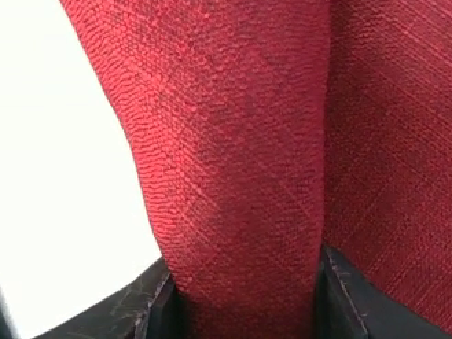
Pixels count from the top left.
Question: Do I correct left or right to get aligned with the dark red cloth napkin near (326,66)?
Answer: right

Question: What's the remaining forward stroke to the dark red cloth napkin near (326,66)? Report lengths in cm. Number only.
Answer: 1.3

